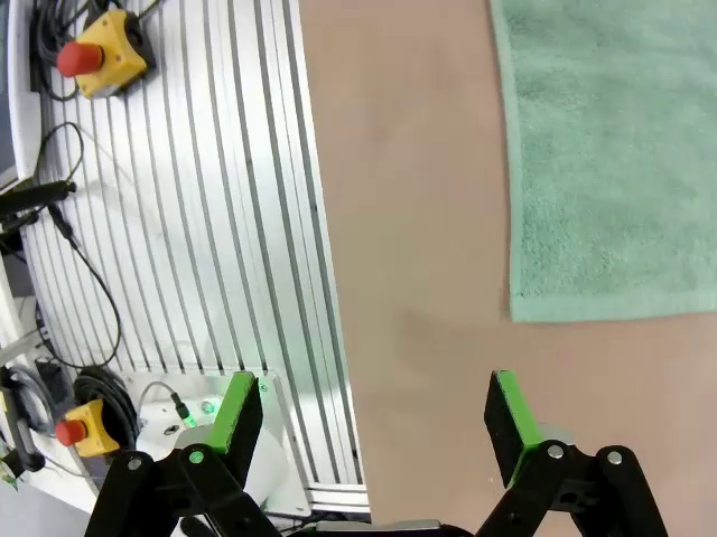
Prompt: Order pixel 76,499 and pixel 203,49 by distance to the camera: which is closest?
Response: pixel 203,49

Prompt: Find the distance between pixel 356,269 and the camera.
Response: 25.0 centimeters

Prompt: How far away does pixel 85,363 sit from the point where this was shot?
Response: 52.1 centimeters

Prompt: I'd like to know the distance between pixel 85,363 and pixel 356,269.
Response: 52.6 centimeters

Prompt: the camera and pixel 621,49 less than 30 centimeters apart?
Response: yes

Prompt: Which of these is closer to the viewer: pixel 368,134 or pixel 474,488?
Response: pixel 368,134

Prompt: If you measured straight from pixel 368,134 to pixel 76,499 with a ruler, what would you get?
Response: 88.2 centimeters

